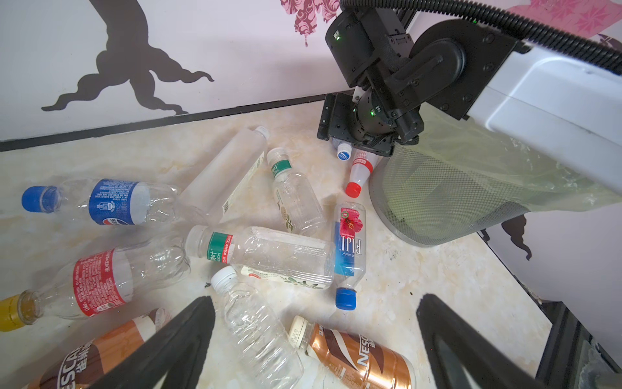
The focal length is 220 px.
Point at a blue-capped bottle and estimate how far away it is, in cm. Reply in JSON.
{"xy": [107, 201], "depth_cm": 26.7}
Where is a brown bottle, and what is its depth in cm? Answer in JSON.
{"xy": [368, 366], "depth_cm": 26.7}
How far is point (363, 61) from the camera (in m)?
0.222
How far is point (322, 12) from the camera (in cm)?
48.6
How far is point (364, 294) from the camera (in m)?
0.369
